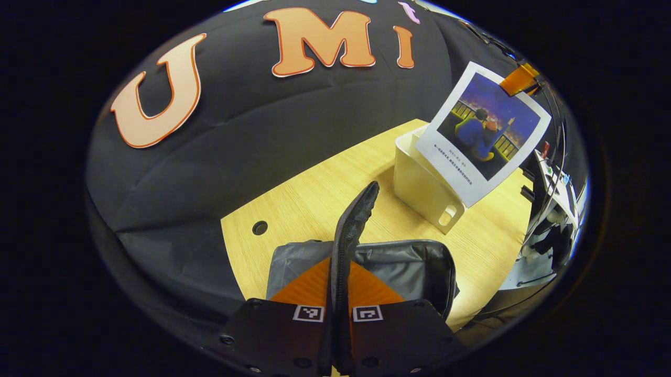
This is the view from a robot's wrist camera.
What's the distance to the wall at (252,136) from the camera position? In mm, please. About 404 mm.
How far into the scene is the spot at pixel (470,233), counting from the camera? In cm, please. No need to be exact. About 35 cm.
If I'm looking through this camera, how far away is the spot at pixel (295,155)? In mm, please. About 546 mm.
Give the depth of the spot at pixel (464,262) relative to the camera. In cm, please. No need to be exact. About 30 cm.
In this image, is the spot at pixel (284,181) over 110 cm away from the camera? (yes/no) No.
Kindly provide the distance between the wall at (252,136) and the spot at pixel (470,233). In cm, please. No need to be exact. About 70 cm.
